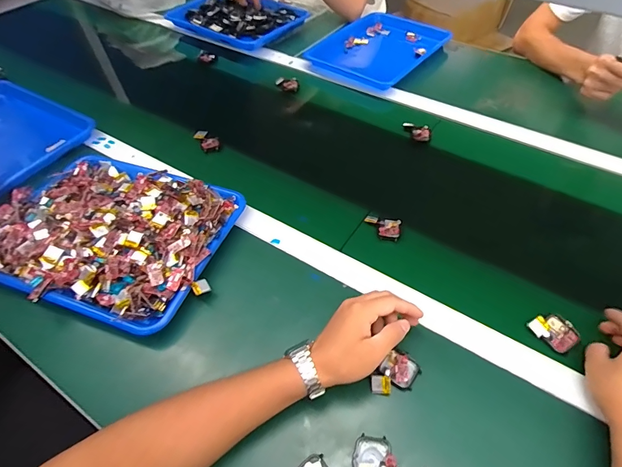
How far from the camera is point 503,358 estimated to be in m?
0.421

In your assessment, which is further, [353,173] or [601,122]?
[353,173]

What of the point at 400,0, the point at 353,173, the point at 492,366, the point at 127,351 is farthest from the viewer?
the point at 400,0

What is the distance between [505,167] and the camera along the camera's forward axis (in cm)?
99.4

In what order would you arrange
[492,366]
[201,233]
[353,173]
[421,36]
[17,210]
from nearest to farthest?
[492,366] < [201,233] < [17,210] < [421,36] < [353,173]

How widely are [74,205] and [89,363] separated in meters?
0.234

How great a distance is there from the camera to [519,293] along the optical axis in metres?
0.463

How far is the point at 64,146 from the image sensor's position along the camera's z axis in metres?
0.699

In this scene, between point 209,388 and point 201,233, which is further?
point 201,233

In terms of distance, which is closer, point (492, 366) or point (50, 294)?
point (492, 366)

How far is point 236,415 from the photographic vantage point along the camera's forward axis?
0.370 m

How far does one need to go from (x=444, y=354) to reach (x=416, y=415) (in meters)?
0.076

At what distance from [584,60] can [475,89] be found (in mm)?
239

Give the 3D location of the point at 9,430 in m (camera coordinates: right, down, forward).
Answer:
(-0.486, 0.321, 0.646)

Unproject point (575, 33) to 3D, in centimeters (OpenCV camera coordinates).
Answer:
(62.3, -46.8, 82.0)

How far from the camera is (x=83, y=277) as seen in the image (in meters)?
0.515

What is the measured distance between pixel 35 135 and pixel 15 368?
0.522 metres

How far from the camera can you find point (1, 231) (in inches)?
22.36

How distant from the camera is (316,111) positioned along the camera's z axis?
1.235m

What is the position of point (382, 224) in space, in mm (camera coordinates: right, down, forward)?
(112, -13, 562)

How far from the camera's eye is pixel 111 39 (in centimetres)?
122.9

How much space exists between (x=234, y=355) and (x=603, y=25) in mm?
1022

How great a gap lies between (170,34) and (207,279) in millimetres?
939
